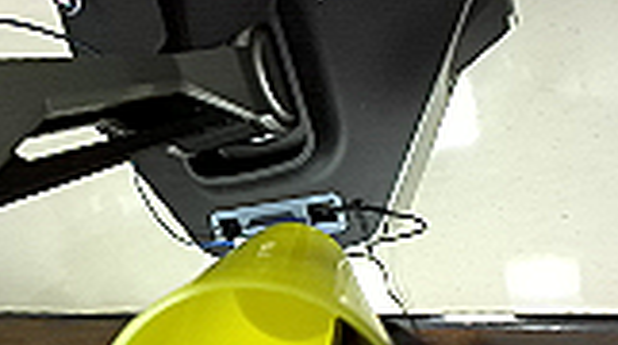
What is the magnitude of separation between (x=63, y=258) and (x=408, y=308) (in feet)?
4.474

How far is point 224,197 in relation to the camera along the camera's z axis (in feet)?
1.711

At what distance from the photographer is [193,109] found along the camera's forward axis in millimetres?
336

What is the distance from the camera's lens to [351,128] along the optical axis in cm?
41.4

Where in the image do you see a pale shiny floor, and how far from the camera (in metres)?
(546, 170), 0.629 metres

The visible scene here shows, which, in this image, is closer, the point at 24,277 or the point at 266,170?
the point at 266,170

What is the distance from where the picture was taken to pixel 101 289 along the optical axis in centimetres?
137.6

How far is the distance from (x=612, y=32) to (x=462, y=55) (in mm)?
317

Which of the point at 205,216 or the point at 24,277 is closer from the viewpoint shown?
the point at 205,216

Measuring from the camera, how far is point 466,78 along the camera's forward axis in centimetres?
64.1

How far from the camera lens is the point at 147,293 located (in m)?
1.261

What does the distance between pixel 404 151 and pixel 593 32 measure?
0.427 metres

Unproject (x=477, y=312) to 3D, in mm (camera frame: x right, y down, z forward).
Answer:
(373, 311, 761)

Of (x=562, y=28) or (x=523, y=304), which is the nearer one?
(x=562, y=28)

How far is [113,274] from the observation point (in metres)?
1.310

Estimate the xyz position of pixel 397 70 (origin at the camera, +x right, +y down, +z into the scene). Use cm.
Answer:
(9.8, -11.3, 38.4)

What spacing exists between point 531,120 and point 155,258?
1142 mm

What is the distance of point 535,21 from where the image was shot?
0.576 metres

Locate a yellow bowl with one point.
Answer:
(259,304)
